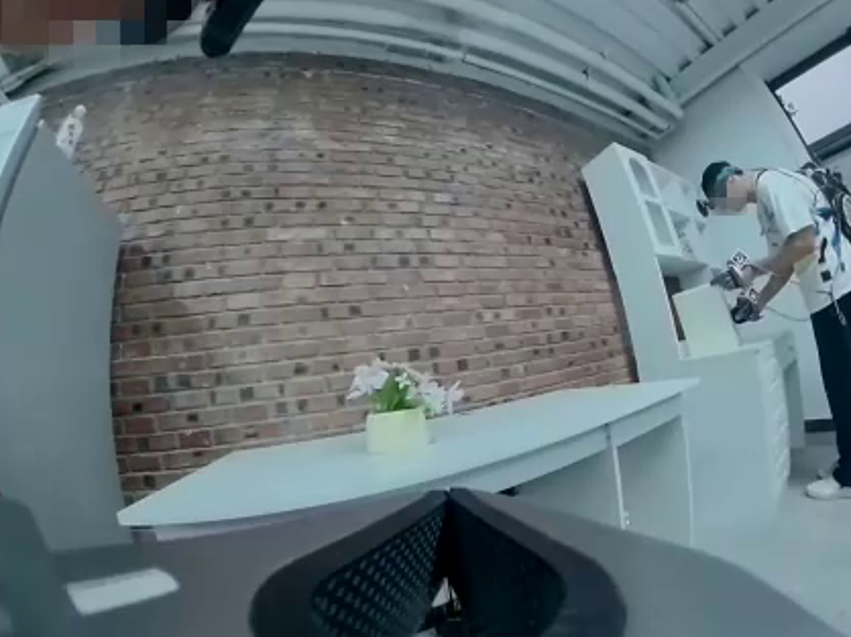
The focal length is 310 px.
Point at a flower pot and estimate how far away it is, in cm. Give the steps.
Pixel: (389, 432)
Edge pixels: (367, 431), (426, 431)
Size in the image = 426 − 367 = 59 px
Actual size ≈ 10.9 cm
Distance from the camera = focal length × actual size / size in the image = 310 × 10.9 / 59 = 57.3 cm
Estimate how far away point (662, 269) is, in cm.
147.9
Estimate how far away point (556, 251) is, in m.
1.393
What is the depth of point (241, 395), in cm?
81.3
